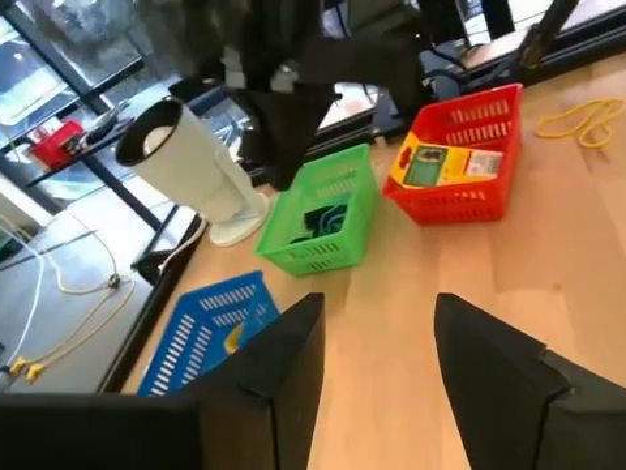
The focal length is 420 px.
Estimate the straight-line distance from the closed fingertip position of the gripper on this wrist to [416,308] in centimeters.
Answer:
26.6

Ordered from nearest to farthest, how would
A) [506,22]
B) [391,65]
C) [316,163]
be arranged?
1. [391,65]
2. [316,163]
3. [506,22]

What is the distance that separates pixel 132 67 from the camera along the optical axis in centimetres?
337.0

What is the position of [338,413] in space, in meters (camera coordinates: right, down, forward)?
(0.020, 0.140, 0.329)

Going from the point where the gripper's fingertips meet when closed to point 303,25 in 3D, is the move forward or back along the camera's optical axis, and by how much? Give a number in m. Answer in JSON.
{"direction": "forward", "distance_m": 0.142}

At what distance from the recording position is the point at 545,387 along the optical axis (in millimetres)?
59

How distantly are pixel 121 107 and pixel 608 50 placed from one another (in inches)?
102.53

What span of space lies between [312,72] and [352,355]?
9.44 inches

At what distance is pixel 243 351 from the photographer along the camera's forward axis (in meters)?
0.07

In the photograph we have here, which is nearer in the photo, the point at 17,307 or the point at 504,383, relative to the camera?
the point at 504,383

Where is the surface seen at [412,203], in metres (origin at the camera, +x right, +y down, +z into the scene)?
(0.097, -0.031, 0.405)

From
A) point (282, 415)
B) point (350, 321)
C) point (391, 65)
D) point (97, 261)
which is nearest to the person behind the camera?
point (282, 415)

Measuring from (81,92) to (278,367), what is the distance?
4.20 m

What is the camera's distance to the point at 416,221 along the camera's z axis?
0.42 meters

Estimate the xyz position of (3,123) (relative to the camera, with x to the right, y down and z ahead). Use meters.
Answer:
(-2.753, -0.993, 3.926)

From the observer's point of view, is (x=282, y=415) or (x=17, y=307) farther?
(x=17, y=307)

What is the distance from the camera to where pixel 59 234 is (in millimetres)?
4126

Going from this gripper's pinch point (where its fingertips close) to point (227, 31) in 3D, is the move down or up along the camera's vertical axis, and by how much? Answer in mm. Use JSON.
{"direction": "up", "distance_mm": 131}

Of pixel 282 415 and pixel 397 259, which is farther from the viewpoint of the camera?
pixel 397 259

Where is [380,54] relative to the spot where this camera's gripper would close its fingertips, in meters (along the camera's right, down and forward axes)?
(0.018, -0.114, 0.109)

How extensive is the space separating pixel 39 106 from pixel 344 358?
432.3cm

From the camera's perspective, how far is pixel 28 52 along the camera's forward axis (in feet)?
11.33

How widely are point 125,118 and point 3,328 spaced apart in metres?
2.12

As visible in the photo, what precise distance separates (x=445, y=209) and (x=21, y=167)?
4.84 m

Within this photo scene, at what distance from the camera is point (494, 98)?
0.43 meters

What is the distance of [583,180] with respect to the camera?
14.13 inches

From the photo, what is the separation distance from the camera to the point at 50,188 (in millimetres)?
4051
